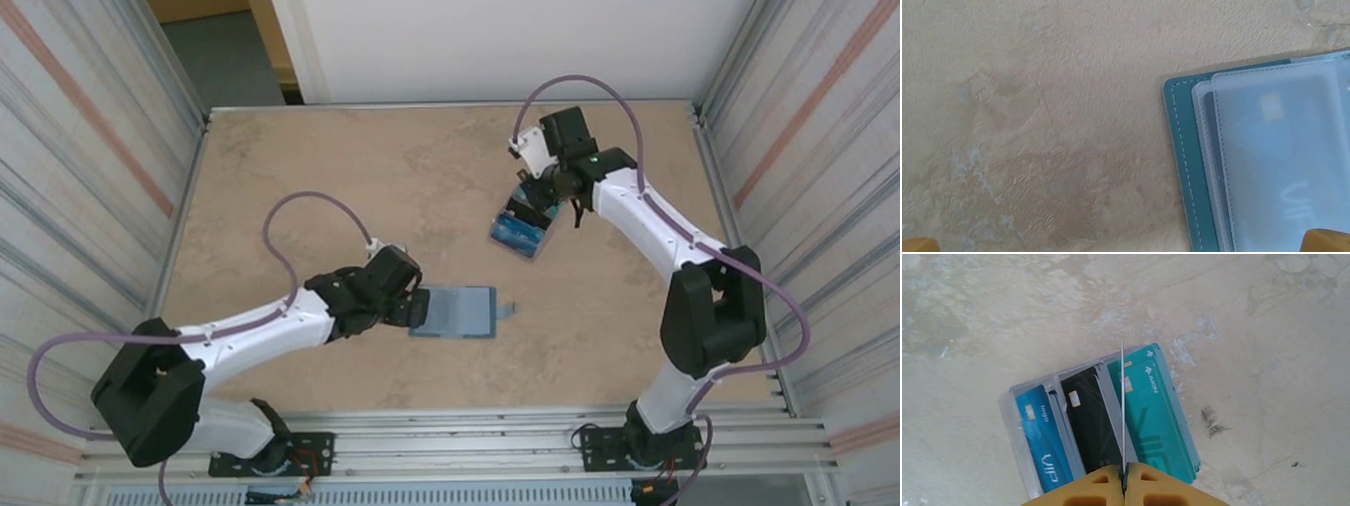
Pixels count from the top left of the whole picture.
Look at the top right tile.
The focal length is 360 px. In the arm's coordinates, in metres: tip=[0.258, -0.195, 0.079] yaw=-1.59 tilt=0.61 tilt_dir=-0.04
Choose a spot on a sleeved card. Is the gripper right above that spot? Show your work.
Sleeved card: pixel (1274, 167)
Spot straight below the gripper: (1113, 218)
Error right in the picture ≈ 0.068 m
Error up in the picture ≈ 0.022 m
Picture right, in the arm's axes = (cos(yaw), sin(yaw)) = (cos(-1.59), sin(-1.59)) = (-0.019, -1.000)
Picture up, in the arm's axes = (-sin(yaw), cos(yaw)) = (1.000, -0.019)
Move = error right · picture right + error up · picture up = 0.068 · (-0.019, -1.000) + 0.022 · (1.000, -0.019) = (0.021, -0.068) m
Target = tip + move = (0.258, -0.195) + (0.021, -0.068) = (0.279, -0.263) m
Distance to move = √(0.021² + (-0.068)²) = 0.071 m
Lined up (within 0.02 m)? 0.071 ≥ 0.02, so no
